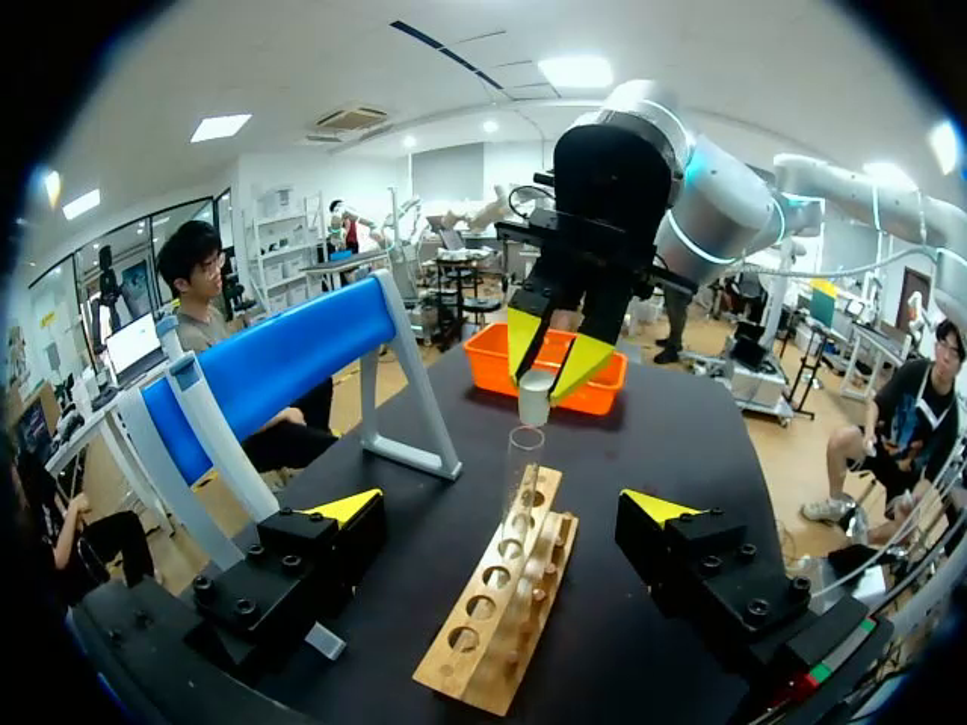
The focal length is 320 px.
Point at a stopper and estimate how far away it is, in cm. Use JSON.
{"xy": [537, 399], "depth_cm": 15.9}
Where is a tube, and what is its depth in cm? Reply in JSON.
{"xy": [525, 461], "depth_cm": 18.0}
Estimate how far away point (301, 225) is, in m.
3.767
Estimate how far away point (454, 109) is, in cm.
292.7
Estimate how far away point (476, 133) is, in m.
3.967
